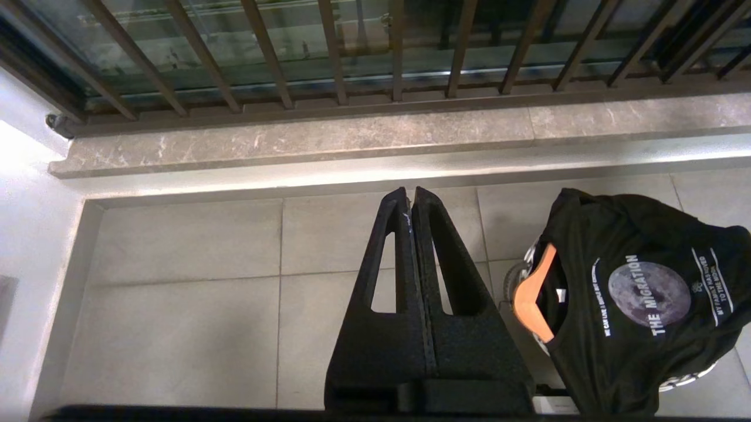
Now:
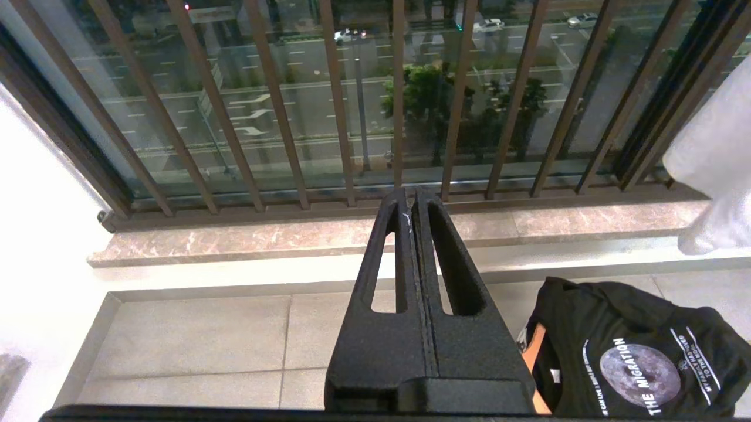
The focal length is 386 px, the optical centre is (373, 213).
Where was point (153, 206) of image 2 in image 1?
[110, 107]
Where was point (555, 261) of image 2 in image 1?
[572, 161]
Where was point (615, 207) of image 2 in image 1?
[649, 102]
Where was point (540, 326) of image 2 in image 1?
[550, 246]
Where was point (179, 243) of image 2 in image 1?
[149, 150]
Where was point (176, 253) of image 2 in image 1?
[148, 162]
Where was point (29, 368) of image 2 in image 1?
[18, 285]
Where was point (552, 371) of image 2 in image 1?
[558, 291]
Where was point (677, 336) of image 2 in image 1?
[697, 257]
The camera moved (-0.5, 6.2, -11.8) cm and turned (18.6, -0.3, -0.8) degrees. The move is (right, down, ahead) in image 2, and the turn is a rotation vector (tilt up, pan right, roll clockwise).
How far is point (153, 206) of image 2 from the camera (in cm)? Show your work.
Match in image 1: (110, 107)
Lens distortion: small
With the camera's turn undone = (110, 107) rotated by (-18.6, 0.3, 0.8) degrees = (123, 232)
Shift in x = 123 - 153 = -30 px
Pixels from centre = 123 - 373 = -250 px
Depth = (focal length · move right - pixels from centre · move ahead) / shift = (386 · (-0.5) - (-250) · (-11.8)) / (-30) = (-193 - 2950) / (-30) = -3143 / (-30) = 104.8 cm
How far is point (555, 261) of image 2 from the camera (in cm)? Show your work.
Match in image 1: (572, 161)
Lens distortion: small
With the camera's turn undone = (572, 161) rotated by (-18.6, 0.3, 0.8) degrees = (577, 290)
Shift in y = 290 - 261 = 29 px
Pixels from centre = 290 - 213 = 77 px
Depth = (focal length · move down - pixels from centre · move ahead) / shift = (386 · 6.2 - 77 · (-11.8)) / 29 = (2393.2 - (-908.6)) / 29 = 3301.8 / 29 = 113.9 cm
